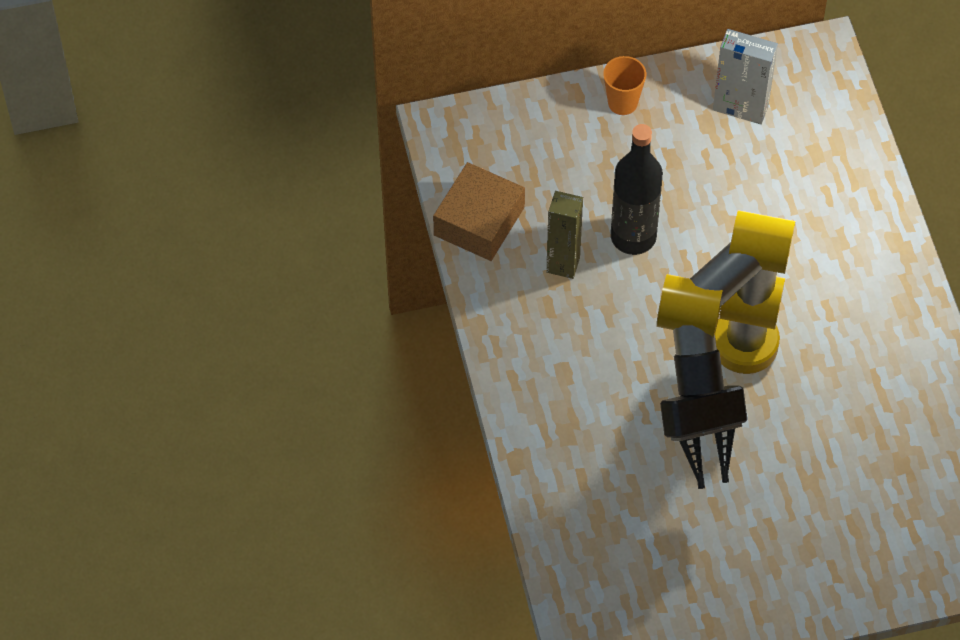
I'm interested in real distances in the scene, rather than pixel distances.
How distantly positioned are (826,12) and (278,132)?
1183 mm

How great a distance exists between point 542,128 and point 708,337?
640mm

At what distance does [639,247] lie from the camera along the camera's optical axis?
4.57 meters

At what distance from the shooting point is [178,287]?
5604 millimetres

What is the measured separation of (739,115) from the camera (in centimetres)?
470.9

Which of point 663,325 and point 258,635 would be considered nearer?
point 663,325

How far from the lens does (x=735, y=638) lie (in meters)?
4.24

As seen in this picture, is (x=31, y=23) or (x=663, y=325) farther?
(x=31, y=23)

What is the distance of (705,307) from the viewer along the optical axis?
13.788 feet

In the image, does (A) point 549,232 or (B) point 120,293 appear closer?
(A) point 549,232

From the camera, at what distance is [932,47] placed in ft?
19.33

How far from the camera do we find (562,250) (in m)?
4.49

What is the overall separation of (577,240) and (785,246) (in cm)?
41.4

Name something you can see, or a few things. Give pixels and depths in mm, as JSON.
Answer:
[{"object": "bottle", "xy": [636, 196], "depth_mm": 4431}, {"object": "box", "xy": [479, 211], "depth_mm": 4552}]

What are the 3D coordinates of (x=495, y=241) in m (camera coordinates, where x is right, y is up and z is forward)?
(0.025, 0.127, 4.548)

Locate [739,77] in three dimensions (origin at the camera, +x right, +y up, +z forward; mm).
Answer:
(425, 398, 4618)

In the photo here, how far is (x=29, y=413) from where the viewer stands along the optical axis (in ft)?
17.92

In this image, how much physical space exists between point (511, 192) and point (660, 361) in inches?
14.61
